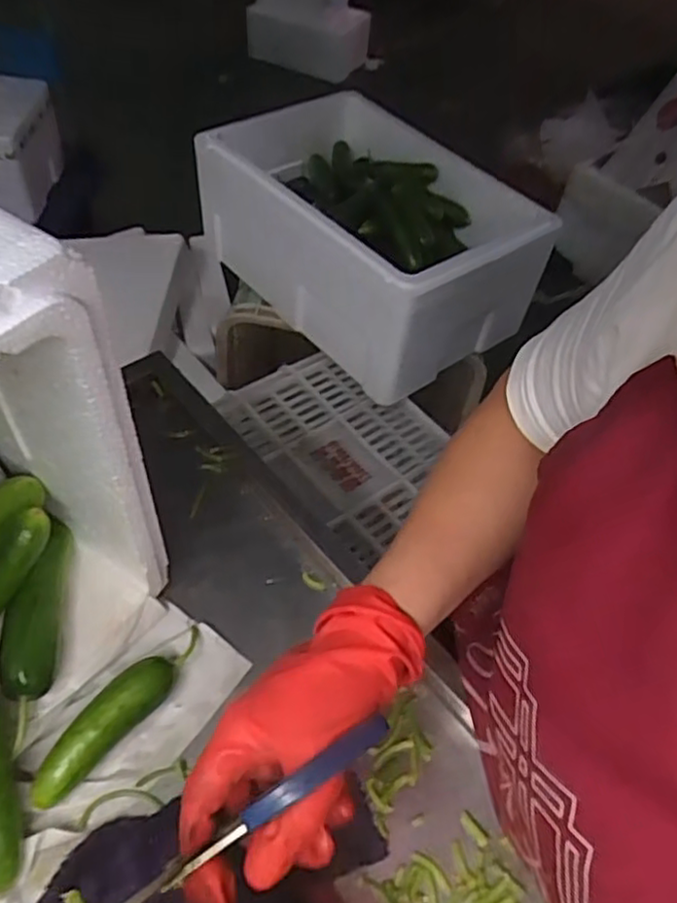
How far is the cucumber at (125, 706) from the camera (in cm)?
43.3
